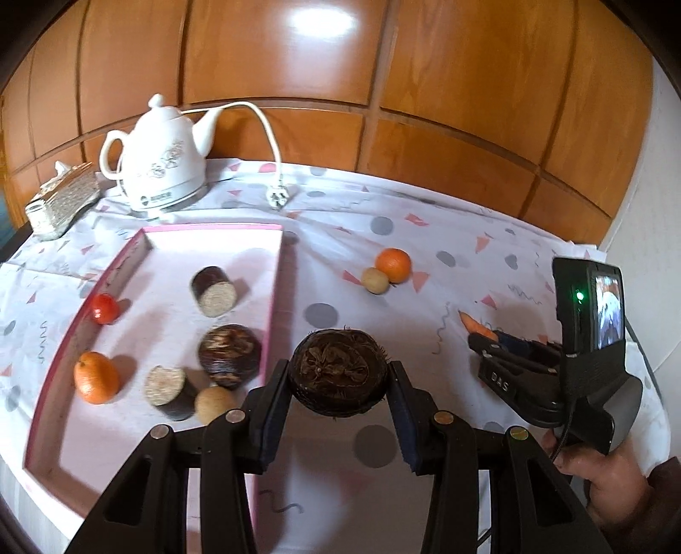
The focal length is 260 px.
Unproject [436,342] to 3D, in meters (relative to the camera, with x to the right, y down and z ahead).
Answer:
(0.092, 0.043, 0.231)

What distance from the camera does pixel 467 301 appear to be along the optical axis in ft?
0.939

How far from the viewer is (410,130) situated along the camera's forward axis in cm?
39.3

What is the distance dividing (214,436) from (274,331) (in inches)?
5.70

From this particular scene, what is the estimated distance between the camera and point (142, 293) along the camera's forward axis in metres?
0.212

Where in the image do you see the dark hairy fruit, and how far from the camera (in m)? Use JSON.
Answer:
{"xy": [339, 375], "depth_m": 0.102}

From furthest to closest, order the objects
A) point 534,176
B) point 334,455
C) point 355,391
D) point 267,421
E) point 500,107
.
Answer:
point 534,176 > point 500,107 > point 334,455 > point 355,391 > point 267,421

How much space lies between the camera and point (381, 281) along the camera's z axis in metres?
0.256

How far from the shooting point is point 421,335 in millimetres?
234

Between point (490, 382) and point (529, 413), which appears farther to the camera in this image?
point (490, 382)

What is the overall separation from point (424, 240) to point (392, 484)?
0.309 meters

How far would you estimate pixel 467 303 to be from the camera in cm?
28.2

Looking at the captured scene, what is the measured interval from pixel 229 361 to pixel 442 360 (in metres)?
0.174

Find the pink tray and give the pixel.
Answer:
(267,298)

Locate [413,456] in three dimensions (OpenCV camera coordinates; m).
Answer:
(0.023, 0.049, 0.067)

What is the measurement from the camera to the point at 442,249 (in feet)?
1.161

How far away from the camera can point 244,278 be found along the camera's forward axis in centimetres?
24.6

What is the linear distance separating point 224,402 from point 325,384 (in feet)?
0.263

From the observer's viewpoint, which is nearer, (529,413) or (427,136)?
(529,413)
